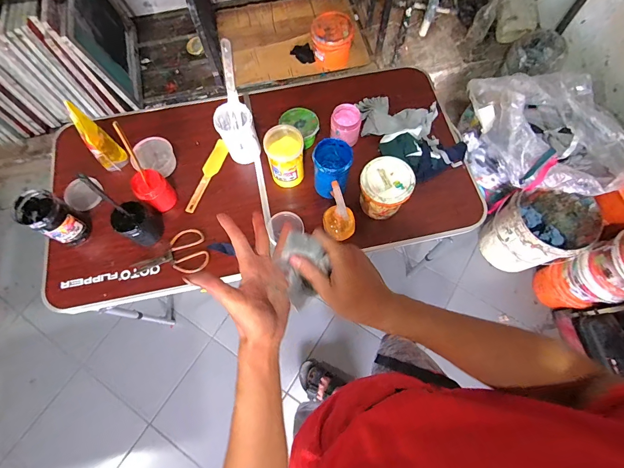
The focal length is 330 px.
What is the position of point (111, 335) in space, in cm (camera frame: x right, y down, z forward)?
(-88.9, 44.9, 145.8)

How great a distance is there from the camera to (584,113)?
46.86 inches

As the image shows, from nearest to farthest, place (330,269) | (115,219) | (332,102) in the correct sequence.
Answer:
(330,269)
(115,219)
(332,102)

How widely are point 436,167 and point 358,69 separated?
3.903 feet

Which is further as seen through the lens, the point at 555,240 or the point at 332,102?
the point at 555,240

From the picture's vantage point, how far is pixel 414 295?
1527 millimetres

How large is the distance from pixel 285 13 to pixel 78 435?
7.616 feet

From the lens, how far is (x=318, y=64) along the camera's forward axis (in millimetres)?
1795

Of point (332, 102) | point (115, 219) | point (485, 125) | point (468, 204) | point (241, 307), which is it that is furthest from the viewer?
point (485, 125)

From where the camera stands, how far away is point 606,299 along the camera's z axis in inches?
45.89

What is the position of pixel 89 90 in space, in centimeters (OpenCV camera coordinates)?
(-103.4, -66.6, 152.4)

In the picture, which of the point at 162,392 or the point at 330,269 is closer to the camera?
the point at 330,269

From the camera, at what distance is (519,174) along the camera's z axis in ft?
4.00

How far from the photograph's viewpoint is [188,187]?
943 mm

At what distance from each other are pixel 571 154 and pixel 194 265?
142.9 centimetres

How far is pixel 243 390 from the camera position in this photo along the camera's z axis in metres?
0.38

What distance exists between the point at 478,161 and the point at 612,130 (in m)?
0.44

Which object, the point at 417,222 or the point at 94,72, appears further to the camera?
the point at 94,72

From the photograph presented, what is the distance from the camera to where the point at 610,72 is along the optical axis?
56.41 inches

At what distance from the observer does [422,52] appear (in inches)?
71.71

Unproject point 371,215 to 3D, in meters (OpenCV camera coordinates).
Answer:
(0.159, -0.050, 0.879)

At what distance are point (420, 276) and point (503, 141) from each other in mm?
654

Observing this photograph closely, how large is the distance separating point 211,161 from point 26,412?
138.8cm
